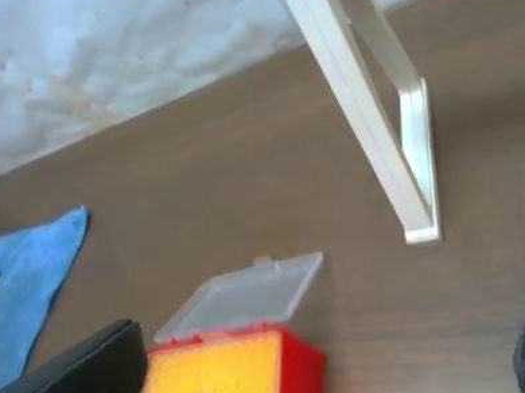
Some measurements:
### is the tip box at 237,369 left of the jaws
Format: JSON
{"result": true}

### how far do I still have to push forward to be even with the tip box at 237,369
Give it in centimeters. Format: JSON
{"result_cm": 12}

